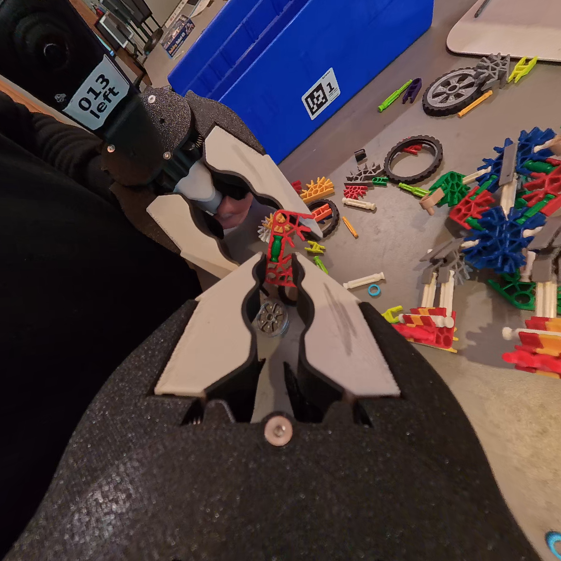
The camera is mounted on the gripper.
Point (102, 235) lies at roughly 236 millimetres from the camera.
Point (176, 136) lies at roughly 156 millimetres from the camera.
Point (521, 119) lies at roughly 176 millimetres from the camera.
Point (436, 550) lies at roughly 37 millimetres from the camera.
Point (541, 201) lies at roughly 123 millimetres from the camera.
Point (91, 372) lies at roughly 186 millimetres from the camera.
